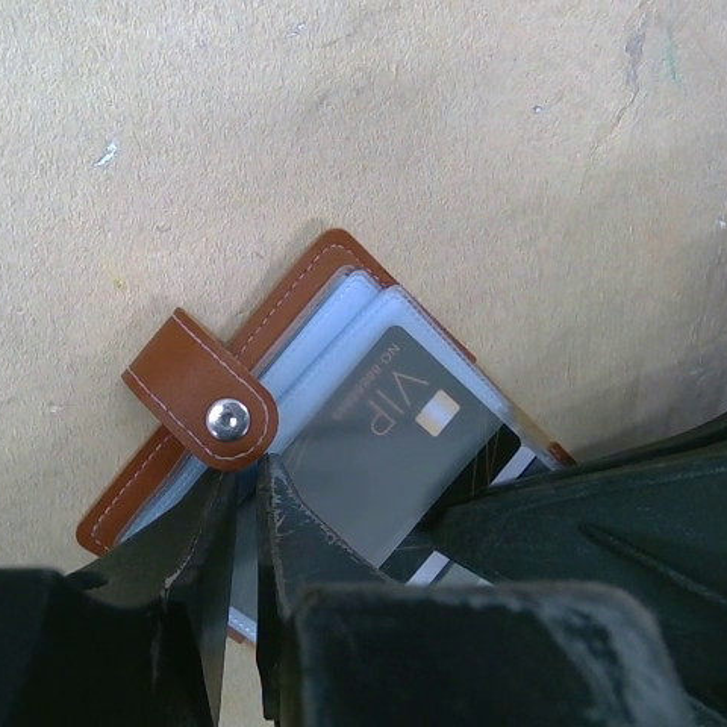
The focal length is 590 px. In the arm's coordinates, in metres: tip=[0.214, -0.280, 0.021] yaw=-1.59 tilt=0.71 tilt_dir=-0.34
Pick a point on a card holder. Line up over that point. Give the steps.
Card holder: pixel (184, 379)
Spot straight below the gripper: (237, 455)
Offset right in the image ≈ -0.015 m
Offset up in the image ≈ 0.023 m
Image right, in the arm's axes = (cos(yaw), sin(yaw)) = (cos(-1.59), sin(-1.59)) = (-0.019, -1.000)
Image up, in the arm's axes = (-sin(yaw), cos(yaw)) = (1.000, -0.019)
Move = offset right · image right + offset up · image up = -0.015 · (-0.019, -1.000) + 0.023 · (1.000, -0.019) = (0.023, 0.015) m
Goal = tip + move = (0.214, -0.280) + (0.023, 0.015) = (0.237, -0.265) m
Distance to move = √(0.023² + 0.015²) = 0.027 m
Lined up to begin with (within 0.02 m)? 0.027 ≥ 0.02, so no
